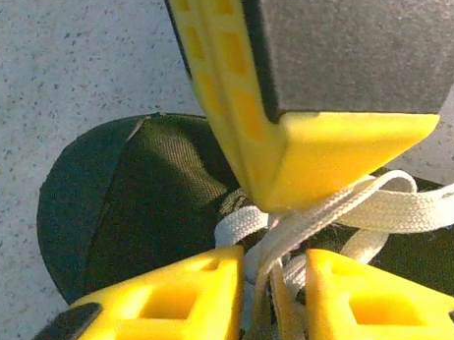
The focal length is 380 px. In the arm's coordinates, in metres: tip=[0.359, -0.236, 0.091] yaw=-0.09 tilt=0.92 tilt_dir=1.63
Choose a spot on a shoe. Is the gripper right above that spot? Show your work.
Shoe: at (138, 195)
Spot straight below the gripper: (275, 270)
Gap right in the picture ≈ -0.063 m
Gap up in the picture ≈ 0.031 m
Picture right, in the arm's axes = (cos(yaw), sin(yaw)) = (cos(-0.09), sin(-0.09)) = (0.996, -0.090)
Picture up, in the arm's axes = (-sin(yaw), cos(yaw)) = (0.090, 0.996)
Move = gap right · picture right + gap up · picture up = -0.063 · (0.996, -0.090) + 0.031 · (0.090, 0.996) = (-0.060, 0.037) m
Goal = tip + move = (0.359, -0.236) + (-0.060, 0.037) = (0.299, -0.199) m
Length of the move = √((-0.060)² + 0.037²) = 0.070 m
Lined up (within 0.02 m)? 0.070 ≥ 0.02, so no
